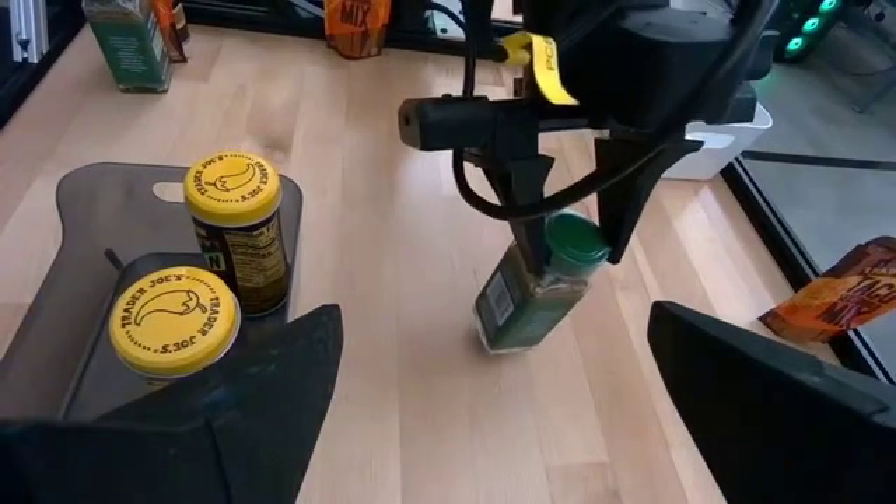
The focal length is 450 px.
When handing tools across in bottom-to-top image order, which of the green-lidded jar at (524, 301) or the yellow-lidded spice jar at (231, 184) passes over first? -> the green-lidded jar
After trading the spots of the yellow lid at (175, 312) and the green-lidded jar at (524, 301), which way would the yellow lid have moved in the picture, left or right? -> right
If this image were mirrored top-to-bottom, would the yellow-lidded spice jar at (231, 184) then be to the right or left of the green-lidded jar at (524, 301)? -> left
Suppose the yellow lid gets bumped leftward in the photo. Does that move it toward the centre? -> no
